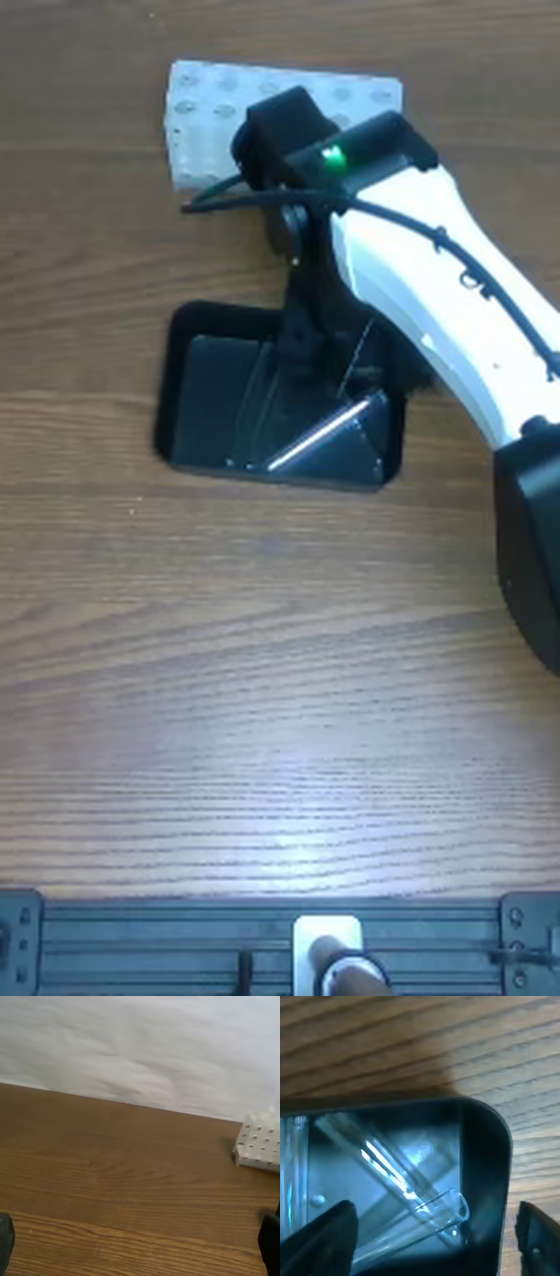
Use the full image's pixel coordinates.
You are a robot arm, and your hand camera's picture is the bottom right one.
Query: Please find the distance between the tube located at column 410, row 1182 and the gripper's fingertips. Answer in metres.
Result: 0.044
